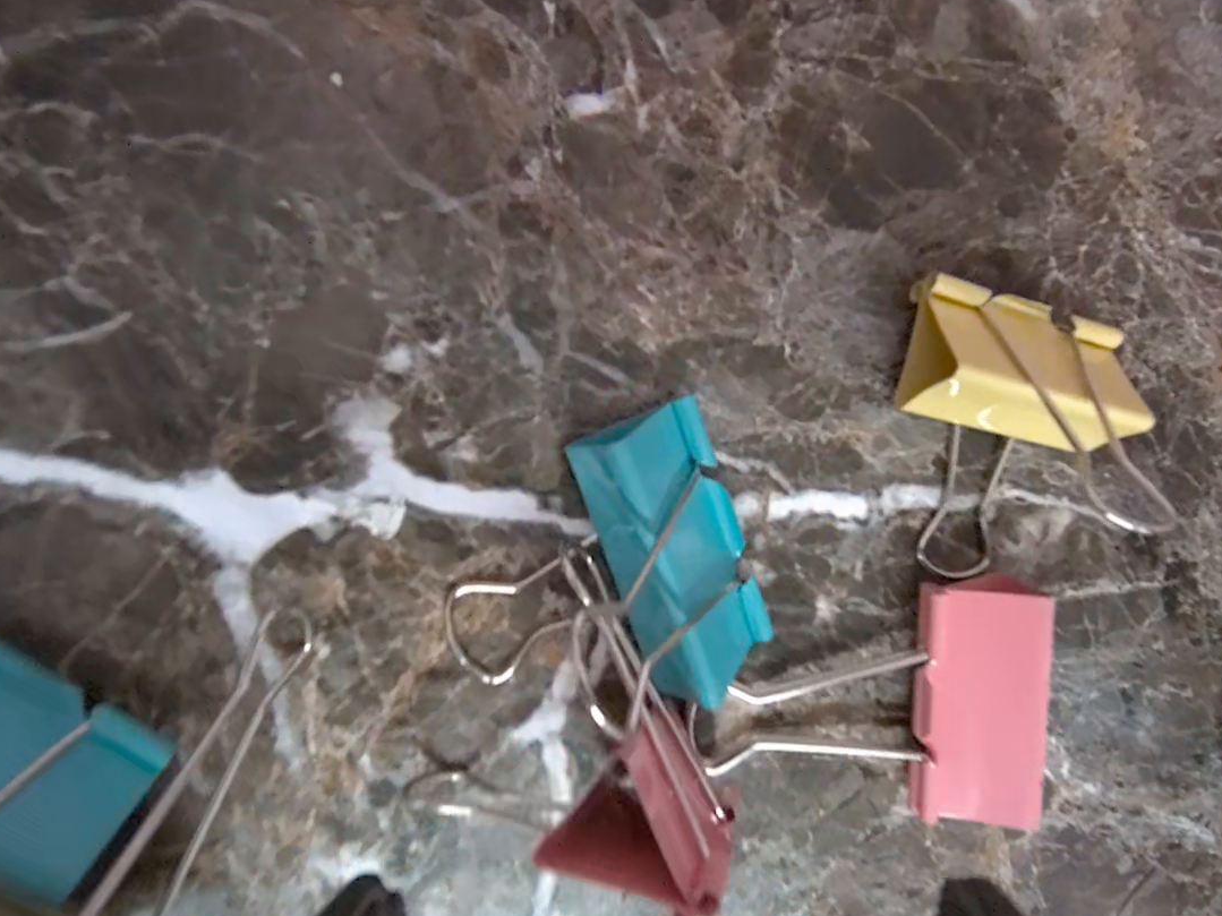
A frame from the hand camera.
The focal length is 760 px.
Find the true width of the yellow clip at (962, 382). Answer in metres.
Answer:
around 0.029 m
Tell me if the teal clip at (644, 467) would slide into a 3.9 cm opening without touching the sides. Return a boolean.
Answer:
true
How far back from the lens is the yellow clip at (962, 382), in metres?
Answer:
around 0.148 m
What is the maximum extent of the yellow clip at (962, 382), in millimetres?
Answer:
around 52 mm
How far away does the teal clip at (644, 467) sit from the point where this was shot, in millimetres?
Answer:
around 140 mm
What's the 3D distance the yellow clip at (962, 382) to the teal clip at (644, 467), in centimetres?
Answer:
around 6.4 cm
